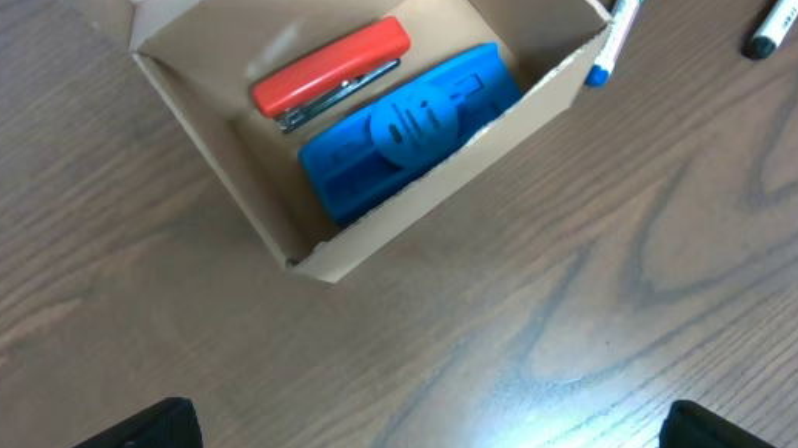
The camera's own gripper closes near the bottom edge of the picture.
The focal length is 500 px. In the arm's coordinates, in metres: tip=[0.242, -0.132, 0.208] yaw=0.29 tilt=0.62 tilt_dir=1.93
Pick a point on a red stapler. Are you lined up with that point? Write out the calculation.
Red stapler: at (333, 73)
Going straight down, the gripper lands at: (439, 362)
Error right in the image ≈ -0.064 m
Error up in the image ≈ 0.173 m
Image right, in the arm's axes = (cos(yaw), sin(yaw)) = (cos(0.29), sin(0.29)) = (0.958, 0.286)
Image up, in the arm's axes = (-sin(yaw), cos(yaw)) = (-0.286, 0.958)
Move = error right · image right + error up · image up = -0.064 · (0.958, 0.286) + 0.173 · (-0.286, 0.958) = (-0.111, 0.147) m
Target = tip + move = (0.242, -0.132) + (-0.111, 0.147) = (0.131, 0.015) m
Distance to move = √((-0.111)² + 0.147²) = 0.184 m
Lined up (within 0.02 m)? 0.184 ≥ 0.02, so no
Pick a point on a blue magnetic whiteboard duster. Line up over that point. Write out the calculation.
Blue magnetic whiteboard duster: at (387, 143)
Going straight down, the gripper lands at: (439, 362)
Error right in the image ≈ -0.031 m
Error up in the image ≈ 0.130 m
Image right, in the arm's axes = (cos(yaw), sin(yaw)) = (cos(0.29), sin(0.29)) = (0.958, 0.286)
Image up, in the arm's axes = (-sin(yaw), cos(yaw)) = (-0.286, 0.958)
Move = error right · image right + error up · image up = -0.031 · (0.958, 0.286) + 0.130 · (-0.286, 0.958) = (-0.067, 0.116) m
Target = tip + move = (0.242, -0.132) + (-0.067, 0.116) = (0.175, -0.016) m
Distance to move = √((-0.067)² + 0.116²) = 0.134 m
Lined up already (within 0.02 m)? 0.134 ≥ 0.02, so no
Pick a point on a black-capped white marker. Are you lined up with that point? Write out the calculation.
Black-capped white marker: at (778, 23)
Going straight down, the gripper lands at: (439, 362)
Error right in the image ≈ 0.213 m
Error up in the image ≈ 0.212 m
Image right, in the arm's axes = (cos(yaw), sin(yaw)) = (cos(0.29), sin(0.29)) = (0.958, 0.286)
Image up, in the arm's axes = (-sin(yaw), cos(yaw)) = (-0.286, 0.958)
Move = error right · image right + error up · image up = 0.213 · (0.958, 0.286) + 0.212 · (-0.286, 0.958) = (0.143, 0.264) m
Target = tip + move = (0.242, -0.132) + (0.143, 0.264) = (0.385, 0.132) m
Distance to move = √(0.143² + 0.264²) = 0.300 m
Lined up (within 0.02 m)? 0.300 ≥ 0.02, so no
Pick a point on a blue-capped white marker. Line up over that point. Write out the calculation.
Blue-capped white marker: at (627, 10)
Going straight down, the gripper lands at: (439, 362)
Error right in the image ≈ 0.121 m
Error up in the image ≈ 0.224 m
Image right, in the arm's axes = (cos(yaw), sin(yaw)) = (cos(0.29), sin(0.29)) = (0.958, 0.286)
Image up, in the arm's axes = (-sin(yaw), cos(yaw)) = (-0.286, 0.958)
Move = error right · image right + error up · image up = 0.121 · (0.958, 0.286) + 0.224 · (-0.286, 0.958) = (0.052, 0.249) m
Target = tip + move = (0.242, -0.132) + (0.052, 0.249) = (0.294, 0.117) m
Distance to move = √(0.052² + 0.249²) = 0.254 m
Lined up already (within 0.02 m)? 0.254 ≥ 0.02, so no
